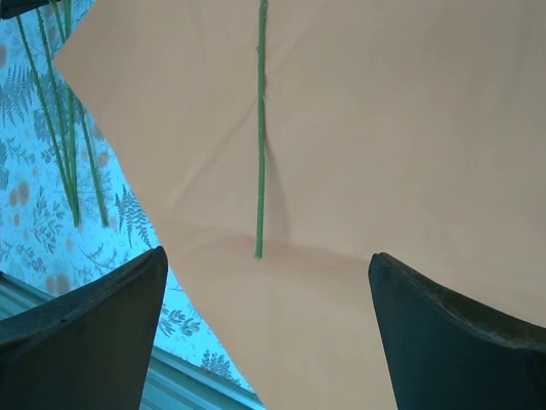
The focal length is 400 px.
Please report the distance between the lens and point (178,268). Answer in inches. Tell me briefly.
The estimated depth of point (178,268) from the camera is 16.9 in.
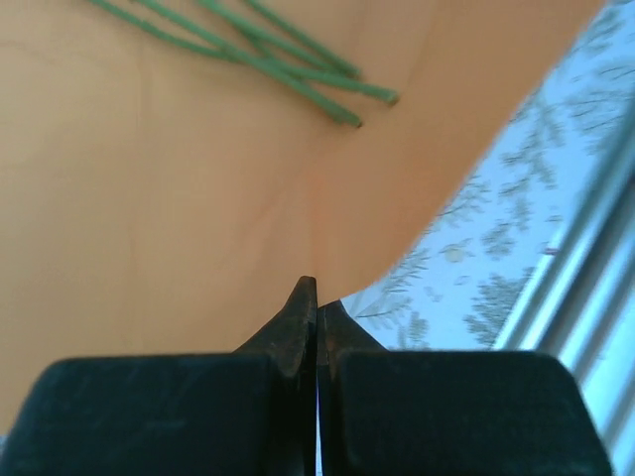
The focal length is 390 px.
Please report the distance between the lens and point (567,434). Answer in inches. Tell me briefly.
The estimated depth of point (567,434) from the camera is 1.1 in.
